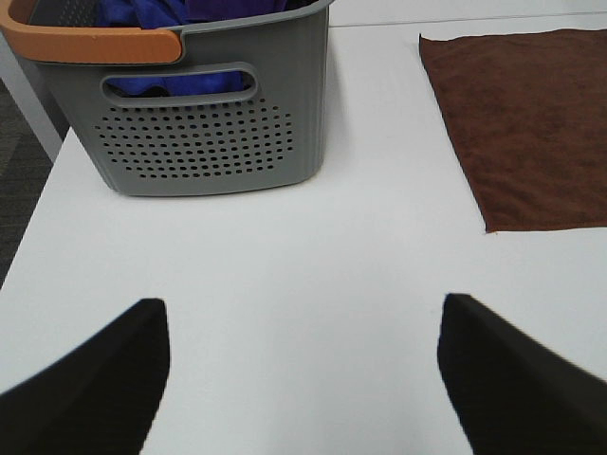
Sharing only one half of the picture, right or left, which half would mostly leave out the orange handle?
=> right
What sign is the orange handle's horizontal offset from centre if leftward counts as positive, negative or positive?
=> positive
